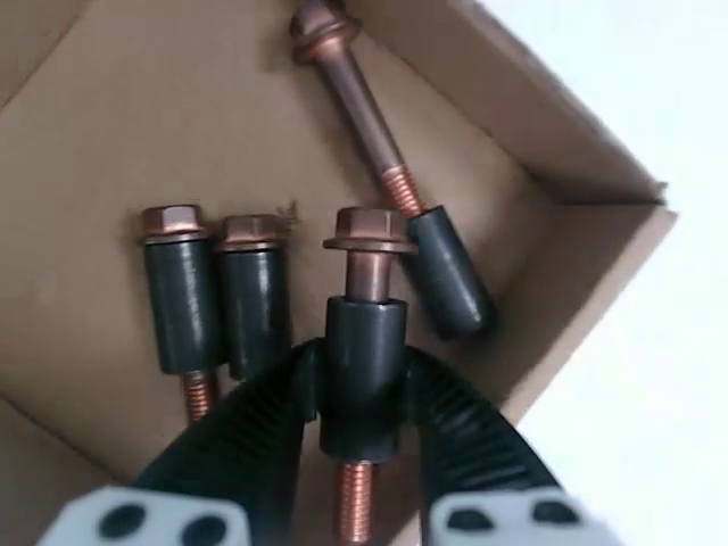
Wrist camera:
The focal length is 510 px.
Tell me how far into the scene the point at column 486, row 55 sits, measured from the camera.
A: 85 mm B: 32 mm C: 52 mm D: 139 mm
-> D
Straight-line distance, the point at column 553, row 325 to the point at column 486, row 55?
A: 76 mm B: 39 mm C: 54 mm D: 28 mm
-> A
What's the z-distance of the point at column 245, row 246 from the camera?
A: 85 mm B: 160 mm
-> B
Can you tell how far the point at column 232, row 288 is from the camera?
A: 239 mm B: 162 mm C: 110 mm
-> B
Please tell me the depth of the point at column 497, row 282 as seen from the camera.
A: 184 mm B: 108 mm
-> A
